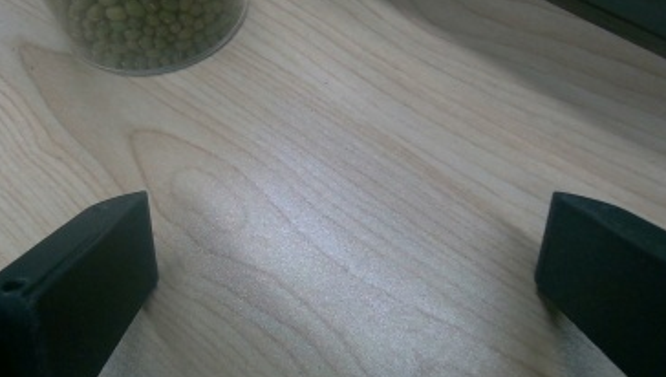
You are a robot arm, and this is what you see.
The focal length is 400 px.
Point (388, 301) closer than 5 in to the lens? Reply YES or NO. YES.
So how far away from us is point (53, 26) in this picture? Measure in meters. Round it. About 0.11 m.
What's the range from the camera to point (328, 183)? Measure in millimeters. About 95 mm.
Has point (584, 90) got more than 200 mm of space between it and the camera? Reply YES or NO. NO.
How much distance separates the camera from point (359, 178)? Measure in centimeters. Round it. About 10 cm.
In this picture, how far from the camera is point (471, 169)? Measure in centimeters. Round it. About 10 cm.
